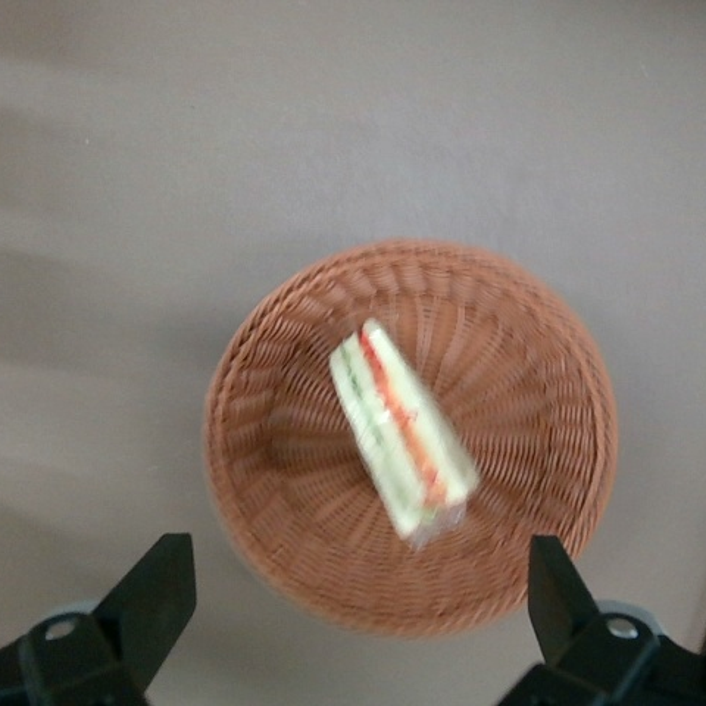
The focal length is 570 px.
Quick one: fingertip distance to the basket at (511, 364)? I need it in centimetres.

29.2 cm

